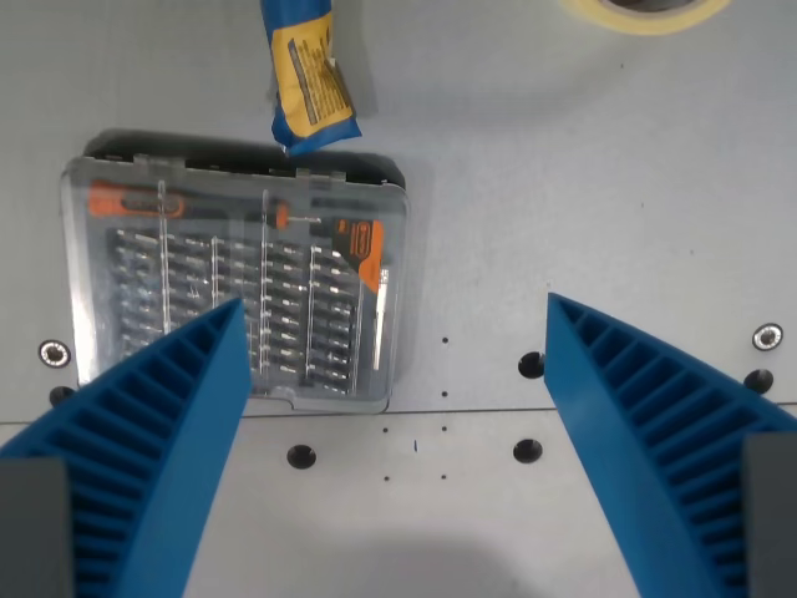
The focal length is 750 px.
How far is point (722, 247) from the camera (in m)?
0.413
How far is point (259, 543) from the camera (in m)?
0.492
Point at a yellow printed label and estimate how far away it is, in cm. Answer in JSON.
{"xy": [314, 100], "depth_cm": 34.8}
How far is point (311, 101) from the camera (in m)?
0.348
